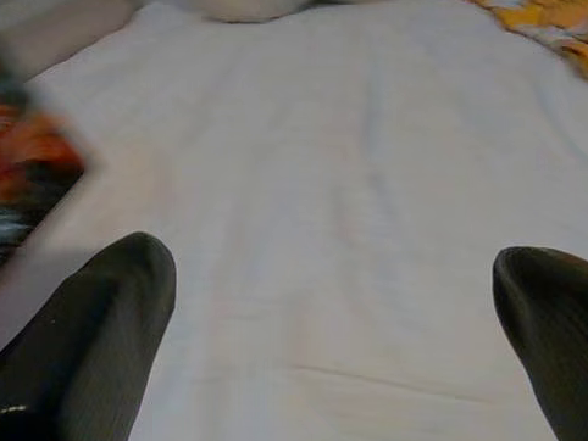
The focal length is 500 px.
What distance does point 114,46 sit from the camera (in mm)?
799

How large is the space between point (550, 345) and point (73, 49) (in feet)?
3.014

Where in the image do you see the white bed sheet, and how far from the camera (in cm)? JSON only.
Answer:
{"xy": [372, 171], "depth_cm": 39.6}

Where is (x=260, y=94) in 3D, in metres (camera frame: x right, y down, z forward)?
(-0.038, -0.143, 0.555)

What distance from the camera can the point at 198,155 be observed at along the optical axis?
1.421 ft

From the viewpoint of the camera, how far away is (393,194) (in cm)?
36.6

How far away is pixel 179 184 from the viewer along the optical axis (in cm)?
39.0

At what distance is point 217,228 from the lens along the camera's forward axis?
338mm

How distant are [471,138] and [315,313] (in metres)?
0.254

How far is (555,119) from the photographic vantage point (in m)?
0.456

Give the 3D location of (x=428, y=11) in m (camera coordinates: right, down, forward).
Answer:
(0.237, -0.367, 0.850)

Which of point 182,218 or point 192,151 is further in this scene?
point 192,151

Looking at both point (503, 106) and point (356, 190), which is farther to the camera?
point (503, 106)

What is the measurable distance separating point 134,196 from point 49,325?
1.059 ft

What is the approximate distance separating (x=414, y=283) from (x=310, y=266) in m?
0.063

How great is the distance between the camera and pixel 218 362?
0.800 feet

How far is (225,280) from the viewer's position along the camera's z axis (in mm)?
292

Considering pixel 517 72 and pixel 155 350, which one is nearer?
pixel 155 350
